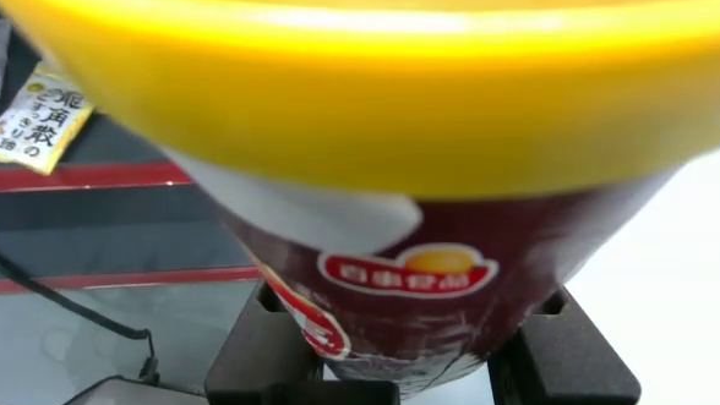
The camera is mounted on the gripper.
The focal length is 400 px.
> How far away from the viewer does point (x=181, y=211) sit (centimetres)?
101.4
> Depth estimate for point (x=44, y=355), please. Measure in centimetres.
93.9
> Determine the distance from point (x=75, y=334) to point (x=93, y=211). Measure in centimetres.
29.8
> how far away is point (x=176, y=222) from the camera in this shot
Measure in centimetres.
100.5
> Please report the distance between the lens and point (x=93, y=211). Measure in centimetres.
100.7
